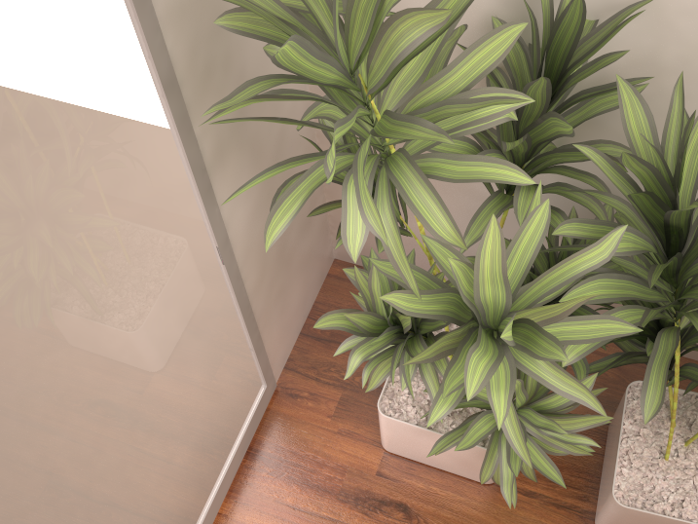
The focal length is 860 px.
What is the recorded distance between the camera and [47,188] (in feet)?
5.06

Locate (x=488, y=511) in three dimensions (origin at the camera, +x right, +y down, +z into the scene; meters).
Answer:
(0.46, 0.83, 2.82)

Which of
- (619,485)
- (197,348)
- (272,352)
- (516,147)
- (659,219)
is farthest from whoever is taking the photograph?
(272,352)

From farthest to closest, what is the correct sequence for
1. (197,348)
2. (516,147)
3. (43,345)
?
(197,348)
(516,147)
(43,345)

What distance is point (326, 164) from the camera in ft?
4.71

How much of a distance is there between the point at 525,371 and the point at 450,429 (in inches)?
37.8

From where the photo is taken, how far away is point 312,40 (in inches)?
62.5

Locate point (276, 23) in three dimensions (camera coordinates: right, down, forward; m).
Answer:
(-0.13, -0.42, 1.54)

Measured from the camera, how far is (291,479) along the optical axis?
292 centimetres

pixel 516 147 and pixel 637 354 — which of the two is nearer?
pixel 516 147

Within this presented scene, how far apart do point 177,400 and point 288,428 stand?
79 centimetres

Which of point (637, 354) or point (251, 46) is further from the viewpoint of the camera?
point (637, 354)

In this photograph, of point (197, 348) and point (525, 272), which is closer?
point (525, 272)

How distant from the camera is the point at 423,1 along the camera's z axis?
2.23m

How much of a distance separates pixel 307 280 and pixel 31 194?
5.62ft

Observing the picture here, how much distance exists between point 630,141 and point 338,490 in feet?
5.28

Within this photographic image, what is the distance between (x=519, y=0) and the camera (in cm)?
212

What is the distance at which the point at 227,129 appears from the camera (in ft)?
7.20

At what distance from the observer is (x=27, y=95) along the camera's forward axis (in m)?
1.43

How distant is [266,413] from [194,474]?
53 cm

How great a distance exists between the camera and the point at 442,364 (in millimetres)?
2101

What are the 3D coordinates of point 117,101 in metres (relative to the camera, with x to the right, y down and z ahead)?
(-0.45, -0.31, 1.68)

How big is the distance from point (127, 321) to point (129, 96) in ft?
1.69
